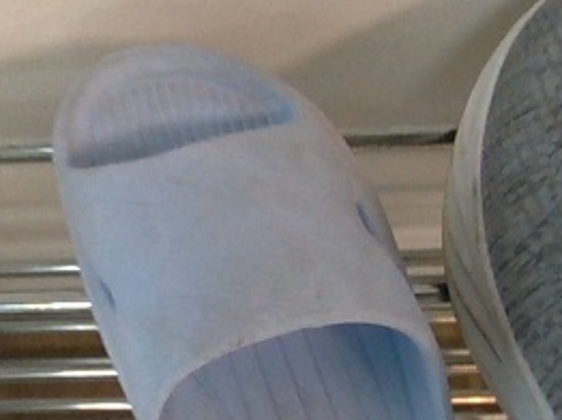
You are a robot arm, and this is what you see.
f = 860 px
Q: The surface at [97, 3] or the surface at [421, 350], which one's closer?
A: The surface at [421, 350]
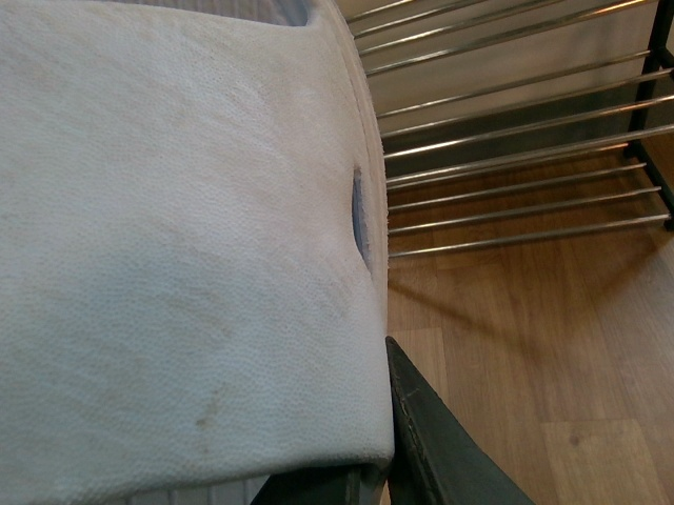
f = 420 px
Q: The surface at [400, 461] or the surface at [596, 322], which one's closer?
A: The surface at [400, 461]
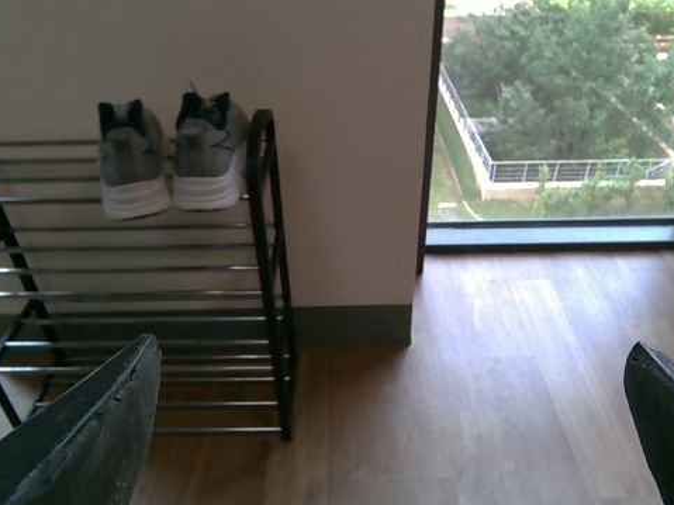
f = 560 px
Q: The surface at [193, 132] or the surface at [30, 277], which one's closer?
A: The surface at [193, 132]
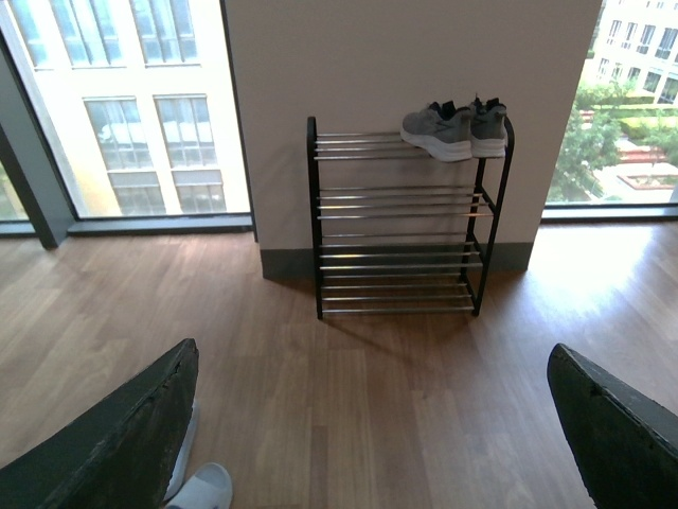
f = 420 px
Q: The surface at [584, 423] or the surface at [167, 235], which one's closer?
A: The surface at [584, 423]
